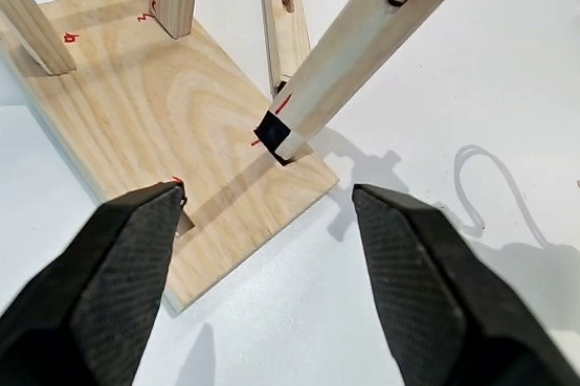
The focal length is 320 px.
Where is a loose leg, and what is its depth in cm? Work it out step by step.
Pixel: (282, 18)
Endpoints: (263, 17), (304, 13)
Size in pixels = √((304 − 263)² + (17 − 13)²) = 41 px
Real size ≈ 4.1 cm
Distance = focal length × real size ÷ size in pixels = 320 × 4.1 ÷ 41 = 32.0 cm
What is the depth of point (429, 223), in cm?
6.7
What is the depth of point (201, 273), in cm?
18.3
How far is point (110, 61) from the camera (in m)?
0.224
